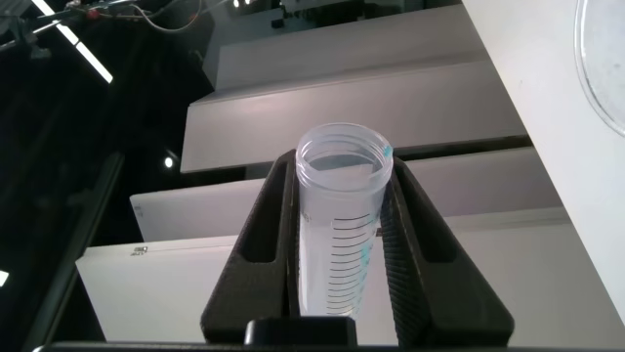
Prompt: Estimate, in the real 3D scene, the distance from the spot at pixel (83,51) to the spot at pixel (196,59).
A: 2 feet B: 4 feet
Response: B

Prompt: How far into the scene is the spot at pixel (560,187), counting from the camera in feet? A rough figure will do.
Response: 1 foot

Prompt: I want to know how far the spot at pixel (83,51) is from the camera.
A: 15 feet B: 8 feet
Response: B

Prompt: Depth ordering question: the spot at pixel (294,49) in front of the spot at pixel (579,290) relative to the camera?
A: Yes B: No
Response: B

